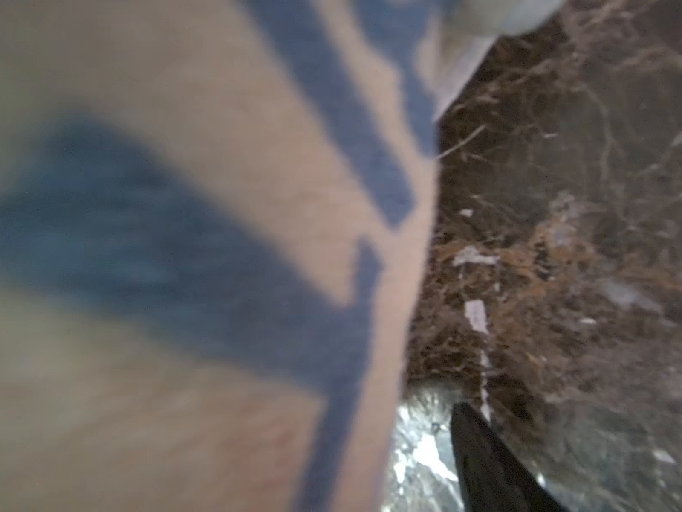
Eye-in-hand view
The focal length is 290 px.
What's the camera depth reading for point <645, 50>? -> Its depth is about 7 cm.
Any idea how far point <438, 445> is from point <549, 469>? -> Somewhere around 4 cm.
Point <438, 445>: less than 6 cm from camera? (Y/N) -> N.
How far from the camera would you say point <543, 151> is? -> Approximately 9 cm.
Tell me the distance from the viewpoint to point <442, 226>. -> 10 cm.
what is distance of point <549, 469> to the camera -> Estimated at 9 cm.
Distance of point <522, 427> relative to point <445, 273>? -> Somewhere around 6 cm.
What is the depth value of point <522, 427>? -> The camera is 10 cm from point <522, 427>.
